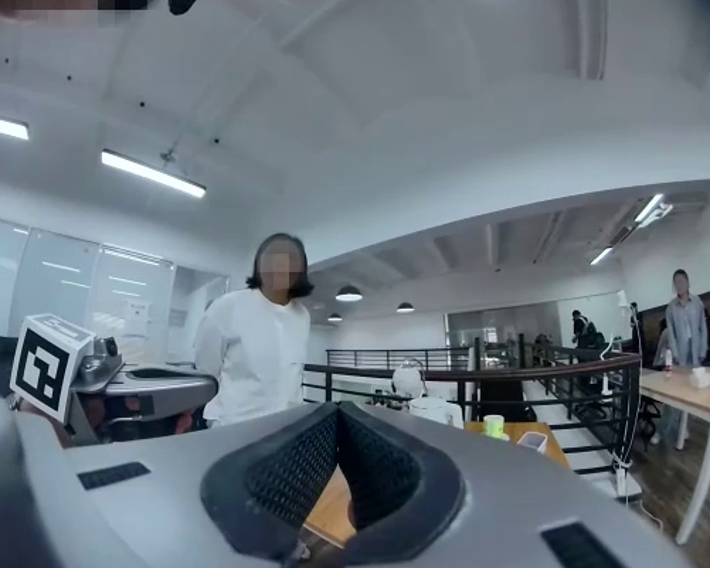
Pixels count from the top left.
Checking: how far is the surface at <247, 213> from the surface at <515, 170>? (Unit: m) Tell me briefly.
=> About 4.12 m apart.
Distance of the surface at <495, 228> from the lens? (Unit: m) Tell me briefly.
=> The camera is 4.23 m from the surface at <495, 228>.
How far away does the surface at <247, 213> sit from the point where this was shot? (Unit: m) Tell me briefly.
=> The surface at <247, 213> sits about 3.76 m away.
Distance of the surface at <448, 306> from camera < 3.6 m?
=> nope
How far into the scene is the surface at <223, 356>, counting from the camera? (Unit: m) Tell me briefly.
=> It's about 0.68 m away.
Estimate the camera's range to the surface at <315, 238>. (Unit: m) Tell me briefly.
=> The camera is 2.65 m from the surface at <315, 238>.
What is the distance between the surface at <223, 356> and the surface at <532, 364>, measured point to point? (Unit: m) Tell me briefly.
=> Looks like 6.22 m.
